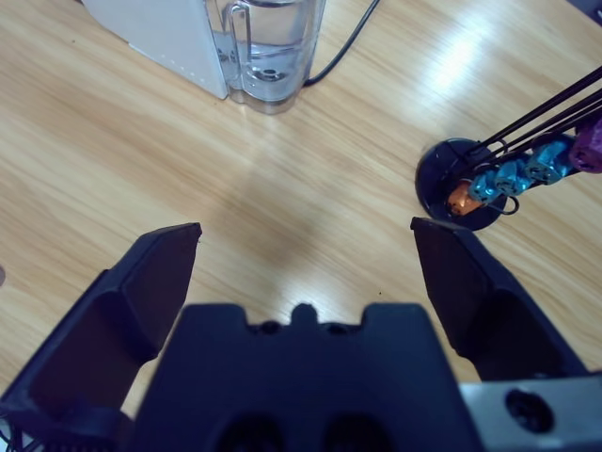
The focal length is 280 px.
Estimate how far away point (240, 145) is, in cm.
30.9
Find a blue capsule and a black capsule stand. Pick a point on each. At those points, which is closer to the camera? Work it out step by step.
Blue capsule: pixel (483, 190), depth ≈ 25.3 cm
Black capsule stand: pixel (454, 159), depth ≈ 32.2 cm
Comparison: 25.3 < 32.2
Closer: blue capsule
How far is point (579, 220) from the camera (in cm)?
34.4
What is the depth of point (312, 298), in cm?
29.8
